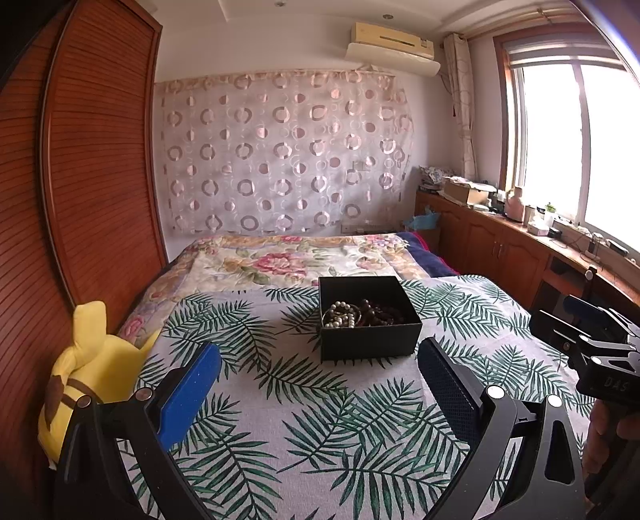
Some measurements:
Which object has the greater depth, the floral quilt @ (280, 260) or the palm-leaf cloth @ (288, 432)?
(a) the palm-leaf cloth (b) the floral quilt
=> (b) the floral quilt
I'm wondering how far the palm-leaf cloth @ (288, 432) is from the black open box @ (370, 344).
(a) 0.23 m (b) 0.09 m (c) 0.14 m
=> (c) 0.14 m
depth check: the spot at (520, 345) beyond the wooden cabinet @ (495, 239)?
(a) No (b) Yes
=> (a) No
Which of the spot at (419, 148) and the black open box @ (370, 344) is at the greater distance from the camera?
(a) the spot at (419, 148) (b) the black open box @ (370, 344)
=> (a) the spot at (419, 148)
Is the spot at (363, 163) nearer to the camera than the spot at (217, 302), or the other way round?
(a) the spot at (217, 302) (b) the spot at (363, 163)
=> (a) the spot at (217, 302)
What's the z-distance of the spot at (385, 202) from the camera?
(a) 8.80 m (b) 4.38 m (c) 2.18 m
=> (c) 2.18 m
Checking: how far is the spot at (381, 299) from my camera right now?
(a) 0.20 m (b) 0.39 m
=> (b) 0.39 m
